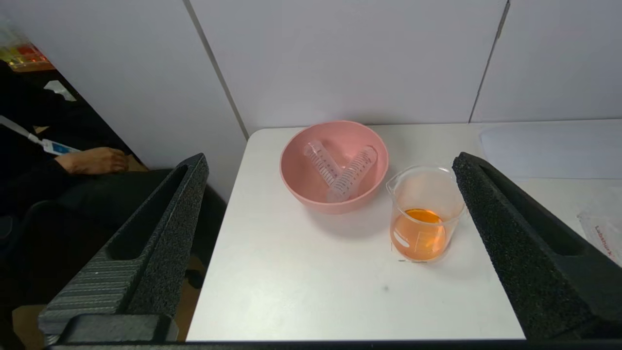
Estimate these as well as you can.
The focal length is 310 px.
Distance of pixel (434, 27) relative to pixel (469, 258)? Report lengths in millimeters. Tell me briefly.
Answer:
Roughly 301mm.
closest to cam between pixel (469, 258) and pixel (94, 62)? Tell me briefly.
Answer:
Looks like pixel (469, 258).
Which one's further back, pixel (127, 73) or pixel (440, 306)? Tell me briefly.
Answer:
Pixel (127, 73) is more distant.
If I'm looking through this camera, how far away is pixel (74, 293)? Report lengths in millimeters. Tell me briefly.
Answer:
Maybe 65mm.
